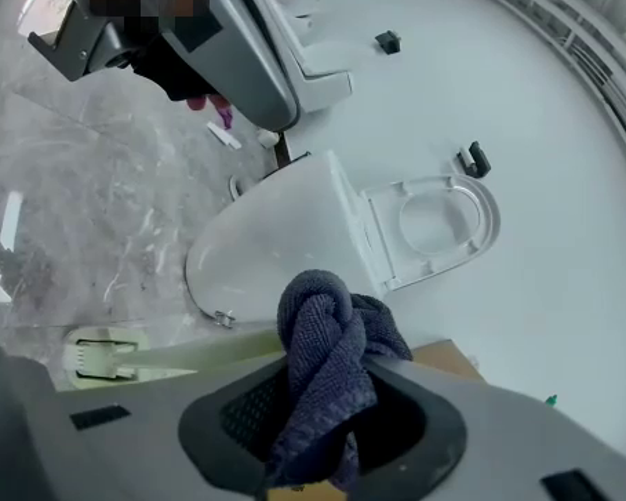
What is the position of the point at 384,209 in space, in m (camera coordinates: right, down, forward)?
(0.260, -0.152, 0.735)

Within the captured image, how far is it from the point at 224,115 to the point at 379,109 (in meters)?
0.91

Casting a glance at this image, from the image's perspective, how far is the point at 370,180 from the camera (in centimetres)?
109.9

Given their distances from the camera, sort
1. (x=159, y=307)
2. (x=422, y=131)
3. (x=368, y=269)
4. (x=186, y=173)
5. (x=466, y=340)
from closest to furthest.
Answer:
1. (x=368, y=269)
2. (x=159, y=307)
3. (x=186, y=173)
4. (x=466, y=340)
5. (x=422, y=131)

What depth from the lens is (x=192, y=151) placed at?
24.61 inches

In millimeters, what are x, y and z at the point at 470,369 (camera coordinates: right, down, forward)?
(512, 395, 531)

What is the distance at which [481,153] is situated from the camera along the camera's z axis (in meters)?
0.81

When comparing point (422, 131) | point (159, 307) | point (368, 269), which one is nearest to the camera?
point (368, 269)

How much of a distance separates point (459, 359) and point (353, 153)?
115.3cm

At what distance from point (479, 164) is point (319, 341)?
1.21m

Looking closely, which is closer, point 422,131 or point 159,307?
point 159,307

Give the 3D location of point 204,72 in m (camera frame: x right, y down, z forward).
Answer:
(-0.052, -0.083, 0.075)

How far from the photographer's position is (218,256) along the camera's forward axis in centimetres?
42.7

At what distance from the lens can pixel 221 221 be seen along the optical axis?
0.44 metres

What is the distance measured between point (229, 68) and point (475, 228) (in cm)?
91.8

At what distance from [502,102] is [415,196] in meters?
1.06

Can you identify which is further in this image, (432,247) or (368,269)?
(432,247)

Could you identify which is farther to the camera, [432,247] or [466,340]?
[466,340]

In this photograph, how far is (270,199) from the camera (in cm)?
36.3

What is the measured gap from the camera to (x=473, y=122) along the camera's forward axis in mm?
908

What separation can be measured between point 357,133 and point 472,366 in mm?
1296

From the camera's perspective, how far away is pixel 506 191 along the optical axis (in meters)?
0.82

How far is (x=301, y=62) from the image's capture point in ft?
2.80
